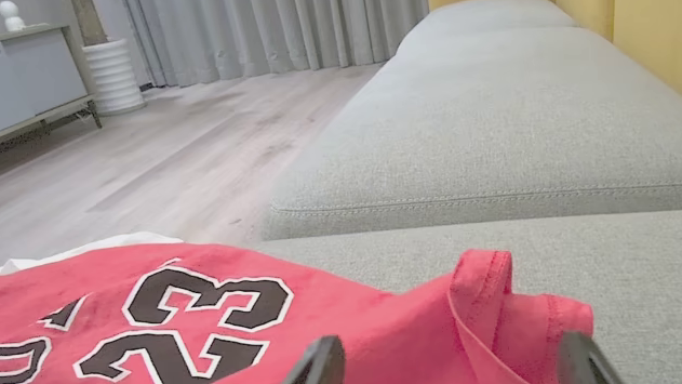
Operator: If you measured from the camera, how much farther would the spot at pixel [252, 303] be than the spot at pixel [473, 325] in feet? Return JSON.
Robot: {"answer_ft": 0.3}
Operator: Which lies at the greater depth: the spot at pixel [303, 27] or the spot at pixel [276, 131]? Return JSON.
Robot: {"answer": "spot at pixel [303, 27]"}
Operator: Distance between the spot at pixel [276, 131] and the spot at pixel [473, 325] please
Report lengths in feet. Return JSON.
Robot: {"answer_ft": 7.4}
Operator: Less than 1 foot between the lens and the spot at pixel [137, 342]? Return JSON.
Robot: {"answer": true}
Operator: Depth estimate for the spot at pixel [62, 83], please. Report lengths in feet. Return JSON.
Robot: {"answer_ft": 9.4}
Operator: what is distance of the spot at pixel [174, 52] to the camera
Report lengths in feet. Return JSON.
Robot: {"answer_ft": 13.1}
Operator: For the log: distance between the spot at pixel [137, 342] and the spot at pixel [62, 83] in feet? Return JSON.
Robot: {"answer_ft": 9.5}
